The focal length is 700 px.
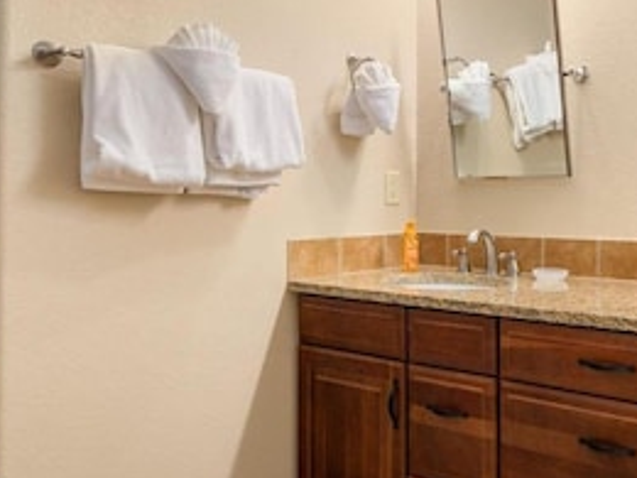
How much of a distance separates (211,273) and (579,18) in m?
1.34

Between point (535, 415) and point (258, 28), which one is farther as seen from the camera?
point (258, 28)

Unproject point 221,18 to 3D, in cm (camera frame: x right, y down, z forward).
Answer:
(-24, -60, 205)

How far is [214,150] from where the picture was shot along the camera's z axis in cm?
188

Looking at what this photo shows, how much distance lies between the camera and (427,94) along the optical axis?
254 cm

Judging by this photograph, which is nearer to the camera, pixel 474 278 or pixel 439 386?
pixel 439 386

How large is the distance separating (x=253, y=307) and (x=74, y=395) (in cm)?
51

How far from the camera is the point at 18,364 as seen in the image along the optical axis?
5.67ft

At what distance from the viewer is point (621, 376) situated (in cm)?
136

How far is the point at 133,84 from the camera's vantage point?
178 centimetres

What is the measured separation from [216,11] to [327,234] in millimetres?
713

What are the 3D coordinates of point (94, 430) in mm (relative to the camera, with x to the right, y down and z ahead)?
(-514, 465, 1830)

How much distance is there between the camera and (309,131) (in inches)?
88.7

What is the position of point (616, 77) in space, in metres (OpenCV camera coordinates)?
(0.90, -0.49, 2.00)

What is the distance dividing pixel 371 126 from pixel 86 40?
84 cm

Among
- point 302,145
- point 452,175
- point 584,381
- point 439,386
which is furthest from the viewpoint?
point 452,175

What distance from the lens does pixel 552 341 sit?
1.49m

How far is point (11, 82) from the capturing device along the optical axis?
1.74 m

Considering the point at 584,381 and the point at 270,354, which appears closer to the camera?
the point at 584,381

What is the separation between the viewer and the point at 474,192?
2387mm

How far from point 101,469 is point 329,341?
0.65 meters

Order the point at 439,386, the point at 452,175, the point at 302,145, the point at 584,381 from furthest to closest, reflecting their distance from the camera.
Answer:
1. the point at 452,175
2. the point at 302,145
3. the point at 439,386
4. the point at 584,381

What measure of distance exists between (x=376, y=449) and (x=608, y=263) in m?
0.88
